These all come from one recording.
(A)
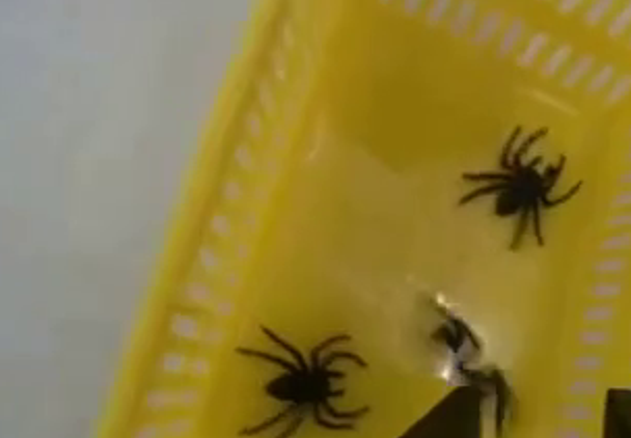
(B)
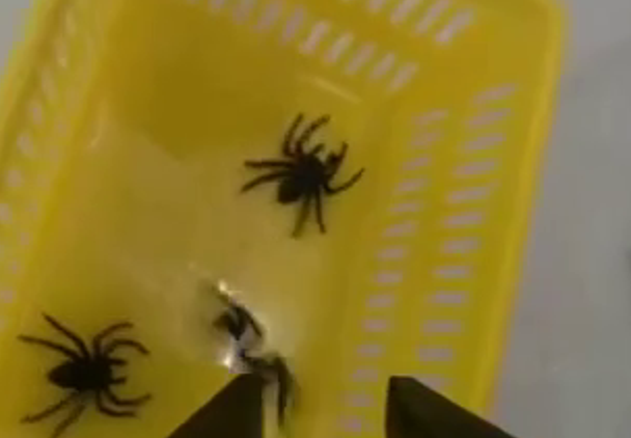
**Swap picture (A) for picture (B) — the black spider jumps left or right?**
left

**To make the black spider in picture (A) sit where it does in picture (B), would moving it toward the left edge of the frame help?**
yes

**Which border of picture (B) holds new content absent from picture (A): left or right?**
right

